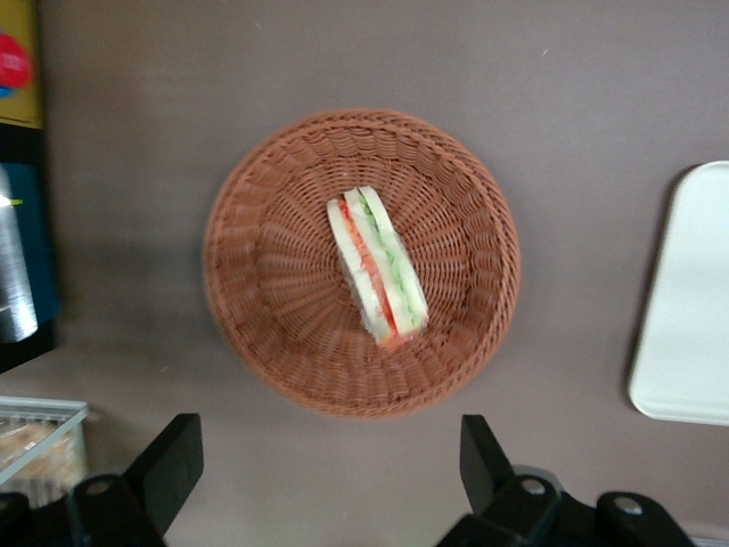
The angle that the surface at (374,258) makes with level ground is 44 degrees.
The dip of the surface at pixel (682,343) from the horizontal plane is 0 degrees.
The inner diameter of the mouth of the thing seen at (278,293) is 28 centimeters.
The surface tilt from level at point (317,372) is 50 degrees.
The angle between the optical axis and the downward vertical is 14 degrees.
